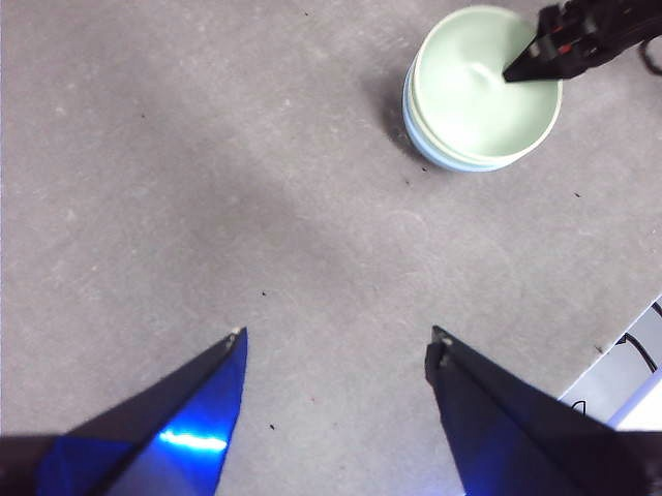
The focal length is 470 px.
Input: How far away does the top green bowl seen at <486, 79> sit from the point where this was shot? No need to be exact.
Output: Roughly 46 cm
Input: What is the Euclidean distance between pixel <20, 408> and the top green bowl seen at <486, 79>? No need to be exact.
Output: Roughly 53 cm
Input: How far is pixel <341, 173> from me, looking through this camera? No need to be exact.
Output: Roughly 51 cm
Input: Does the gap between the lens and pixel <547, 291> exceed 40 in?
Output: No
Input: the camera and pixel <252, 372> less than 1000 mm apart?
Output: Yes
